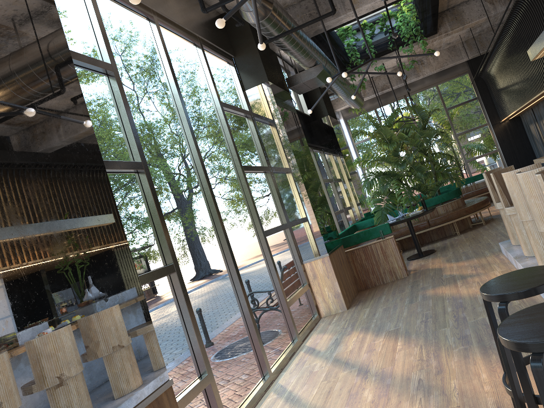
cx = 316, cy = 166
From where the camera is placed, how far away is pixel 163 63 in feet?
15.3

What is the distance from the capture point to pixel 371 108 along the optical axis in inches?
567

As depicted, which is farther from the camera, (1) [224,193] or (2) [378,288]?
(2) [378,288]

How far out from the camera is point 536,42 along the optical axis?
5837 millimetres

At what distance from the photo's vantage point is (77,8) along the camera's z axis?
3631 mm

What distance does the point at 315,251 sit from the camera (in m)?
6.34

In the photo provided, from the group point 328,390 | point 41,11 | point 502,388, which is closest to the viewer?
point 41,11

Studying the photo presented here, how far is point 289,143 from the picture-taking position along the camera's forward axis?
21.1ft

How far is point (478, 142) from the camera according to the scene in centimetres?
1371

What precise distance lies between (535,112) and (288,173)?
765cm

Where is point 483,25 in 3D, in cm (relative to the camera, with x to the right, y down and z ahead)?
(424, -360, 1204)

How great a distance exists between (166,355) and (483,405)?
2032 millimetres

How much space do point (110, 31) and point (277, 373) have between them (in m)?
3.46

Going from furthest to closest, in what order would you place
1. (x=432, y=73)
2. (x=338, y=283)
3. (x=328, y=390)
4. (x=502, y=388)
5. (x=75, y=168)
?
1. (x=432, y=73)
2. (x=338, y=283)
3. (x=328, y=390)
4. (x=502, y=388)
5. (x=75, y=168)

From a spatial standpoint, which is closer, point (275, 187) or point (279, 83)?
point (275, 187)

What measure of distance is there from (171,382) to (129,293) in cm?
52

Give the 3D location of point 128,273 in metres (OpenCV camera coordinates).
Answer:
(-0.98, 0.56, 2.45)

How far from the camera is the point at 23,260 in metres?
1.89

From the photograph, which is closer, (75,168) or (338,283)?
(75,168)

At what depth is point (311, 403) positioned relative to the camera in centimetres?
357

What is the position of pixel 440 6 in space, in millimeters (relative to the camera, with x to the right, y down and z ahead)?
(2480, -3232, 9517)

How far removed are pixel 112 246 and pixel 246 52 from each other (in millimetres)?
4647

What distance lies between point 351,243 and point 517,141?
26.5 ft
